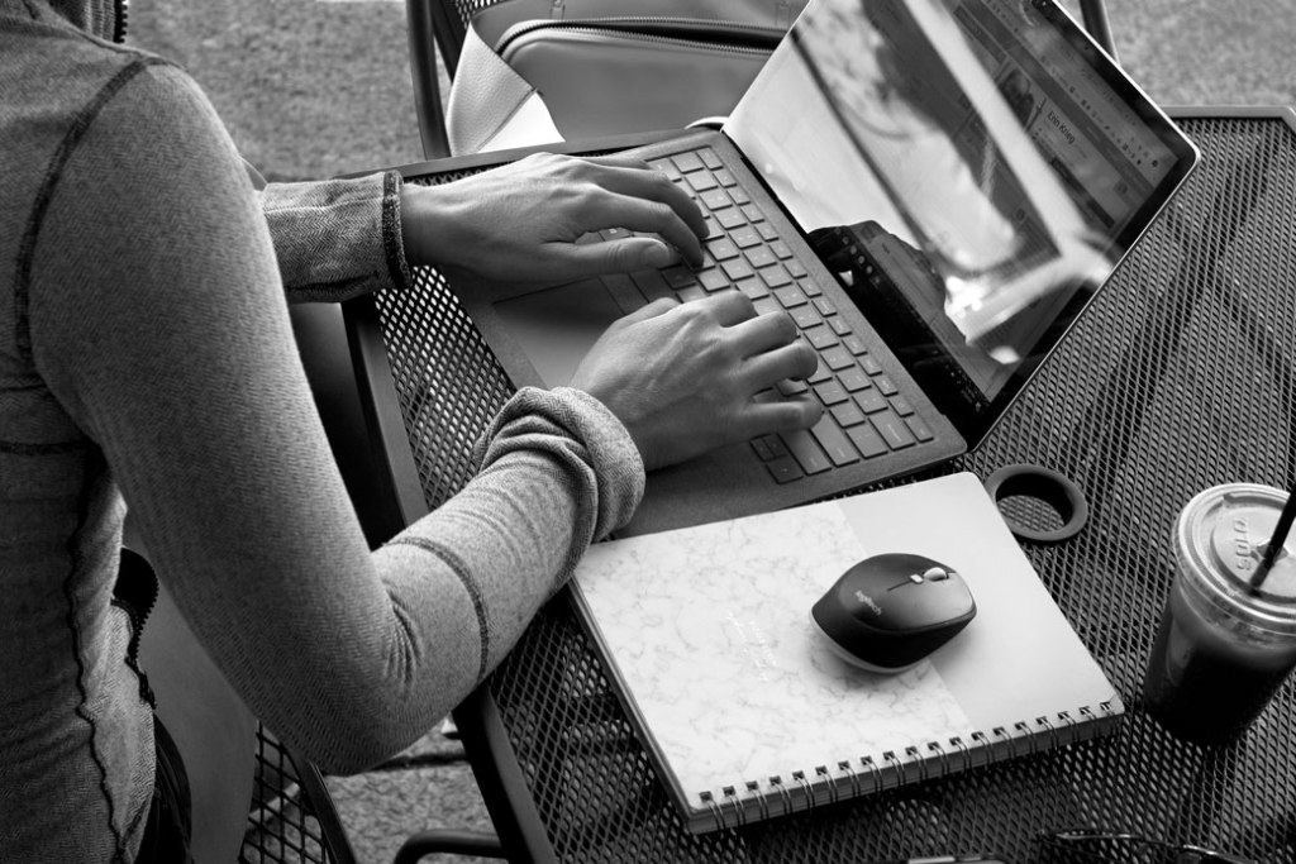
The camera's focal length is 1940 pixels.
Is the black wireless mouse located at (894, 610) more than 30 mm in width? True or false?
True.
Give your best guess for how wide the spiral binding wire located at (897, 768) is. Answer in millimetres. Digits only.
17
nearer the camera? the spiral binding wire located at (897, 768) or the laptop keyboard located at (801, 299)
spiral binding wire
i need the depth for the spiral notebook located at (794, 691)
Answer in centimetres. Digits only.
102.8
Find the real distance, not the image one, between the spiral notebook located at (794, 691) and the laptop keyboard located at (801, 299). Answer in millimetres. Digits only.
345
